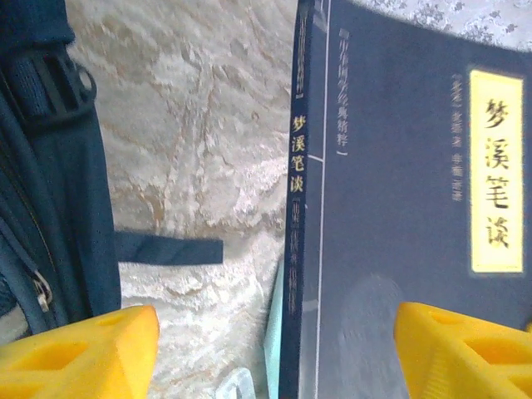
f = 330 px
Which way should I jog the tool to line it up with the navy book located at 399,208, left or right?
Right.
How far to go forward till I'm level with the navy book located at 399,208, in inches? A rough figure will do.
Roughly 2 inches.
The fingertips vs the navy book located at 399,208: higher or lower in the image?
Lower.
